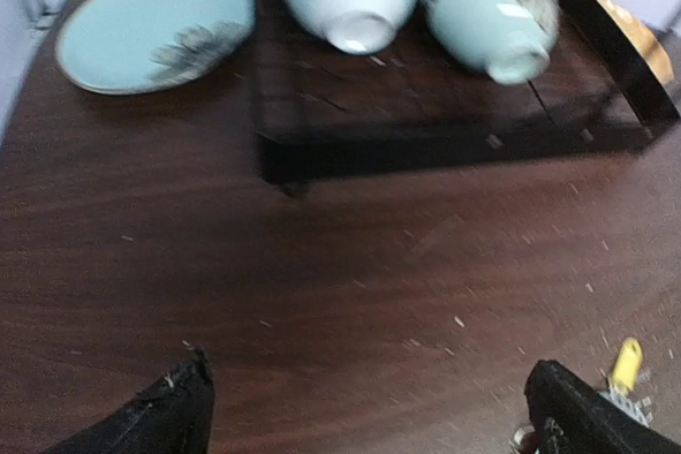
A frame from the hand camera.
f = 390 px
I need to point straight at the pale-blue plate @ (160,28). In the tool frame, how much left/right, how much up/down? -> 20.1 cm left, then 9.5 cm up
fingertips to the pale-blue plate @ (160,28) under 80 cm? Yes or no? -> yes
